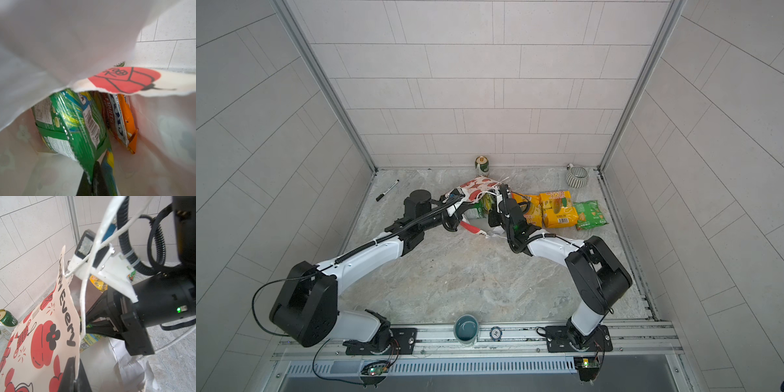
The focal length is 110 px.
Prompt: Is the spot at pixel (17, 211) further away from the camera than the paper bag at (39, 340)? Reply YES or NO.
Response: YES

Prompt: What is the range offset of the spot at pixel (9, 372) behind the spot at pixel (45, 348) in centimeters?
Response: 2.7

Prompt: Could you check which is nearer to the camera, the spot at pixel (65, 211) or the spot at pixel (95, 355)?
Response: spot at pixel (95, 355)

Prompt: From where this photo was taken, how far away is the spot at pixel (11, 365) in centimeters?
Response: 14.7

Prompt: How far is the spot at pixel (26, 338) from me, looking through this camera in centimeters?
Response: 15.9

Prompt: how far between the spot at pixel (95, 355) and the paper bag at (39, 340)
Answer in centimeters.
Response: 21.1

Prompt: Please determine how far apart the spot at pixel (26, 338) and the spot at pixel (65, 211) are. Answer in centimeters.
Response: 71.2

